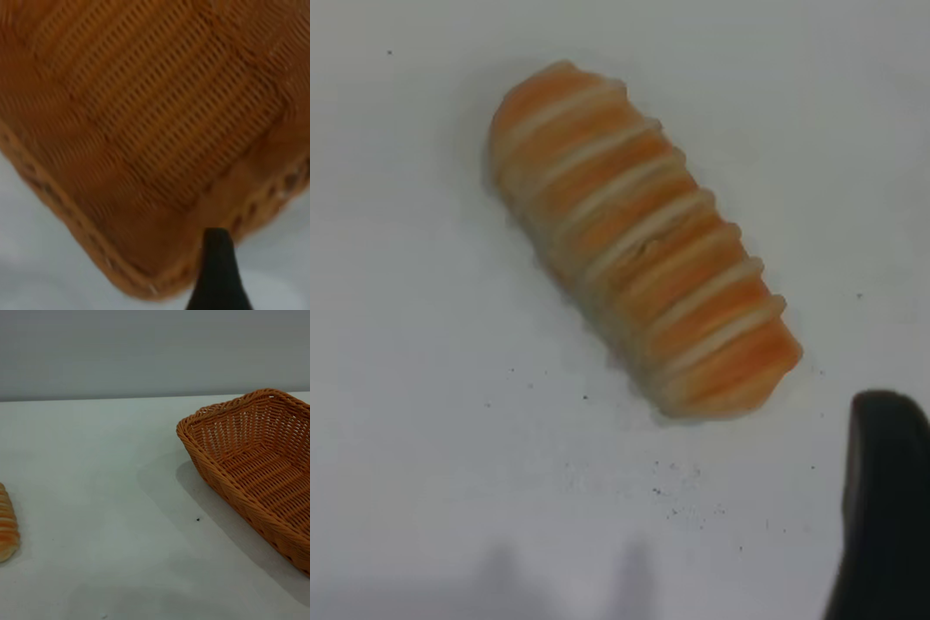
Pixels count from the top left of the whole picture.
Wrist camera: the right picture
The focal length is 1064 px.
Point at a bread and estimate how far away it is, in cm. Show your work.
Pixel: (636, 237)
Edges: (520, 84), (758, 406)
Apparent span = sqrt((758 - 520)^2 + (406 - 84)^2) = 400 px
Physical span: about 11.8 cm
Distance from the camera = focal length * physical span / apparent span = 1064 * 11.8 / 400 = 31.4 cm
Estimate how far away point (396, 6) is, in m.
0.355
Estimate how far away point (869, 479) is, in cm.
10.5
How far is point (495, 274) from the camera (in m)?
0.334
